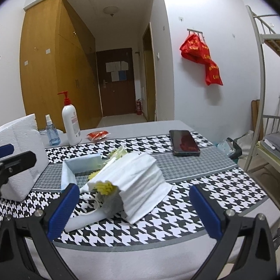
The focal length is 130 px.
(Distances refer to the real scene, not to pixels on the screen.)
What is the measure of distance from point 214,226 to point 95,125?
3.11m

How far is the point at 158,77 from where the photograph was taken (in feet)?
5.92

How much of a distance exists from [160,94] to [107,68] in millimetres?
2440

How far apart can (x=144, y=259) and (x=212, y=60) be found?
5.410ft

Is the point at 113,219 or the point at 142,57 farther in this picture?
the point at 142,57

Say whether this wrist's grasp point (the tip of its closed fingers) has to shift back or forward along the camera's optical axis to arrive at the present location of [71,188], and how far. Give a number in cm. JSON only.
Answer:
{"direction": "back", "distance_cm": 3.4}

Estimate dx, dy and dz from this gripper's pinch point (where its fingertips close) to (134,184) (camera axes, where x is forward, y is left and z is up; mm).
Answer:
(55, 2, -21)

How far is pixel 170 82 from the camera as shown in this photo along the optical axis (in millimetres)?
1358

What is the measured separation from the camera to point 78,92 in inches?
74.46

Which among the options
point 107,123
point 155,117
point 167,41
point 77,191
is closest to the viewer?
point 77,191

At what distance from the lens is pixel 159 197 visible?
0.721ft

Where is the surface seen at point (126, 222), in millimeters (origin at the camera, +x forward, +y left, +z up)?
(175, 20, -127)

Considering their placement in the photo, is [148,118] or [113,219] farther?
[148,118]

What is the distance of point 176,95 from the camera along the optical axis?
1308 mm

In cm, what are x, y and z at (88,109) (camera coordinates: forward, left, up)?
(245.5, 102.9, 62.5)

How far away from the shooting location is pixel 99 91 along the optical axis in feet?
11.84

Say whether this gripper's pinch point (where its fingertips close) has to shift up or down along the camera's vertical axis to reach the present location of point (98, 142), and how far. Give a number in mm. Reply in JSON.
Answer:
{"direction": "up", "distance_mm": 35}

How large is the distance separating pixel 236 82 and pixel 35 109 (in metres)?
2.62

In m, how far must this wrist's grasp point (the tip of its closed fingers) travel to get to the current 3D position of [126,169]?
0.06

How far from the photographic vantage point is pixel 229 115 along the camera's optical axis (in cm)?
146.7

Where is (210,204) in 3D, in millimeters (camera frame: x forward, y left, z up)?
(75, -50, -44)

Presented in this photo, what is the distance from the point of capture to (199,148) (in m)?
0.34

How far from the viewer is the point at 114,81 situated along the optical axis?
355.8 cm

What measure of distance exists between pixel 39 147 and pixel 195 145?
45.5 cm

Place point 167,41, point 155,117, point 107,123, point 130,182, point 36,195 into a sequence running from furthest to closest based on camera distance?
point 107,123 > point 155,117 > point 167,41 > point 36,195 > point 130,182

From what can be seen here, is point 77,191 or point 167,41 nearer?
point 77,191

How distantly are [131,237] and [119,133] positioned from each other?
0.40 metres
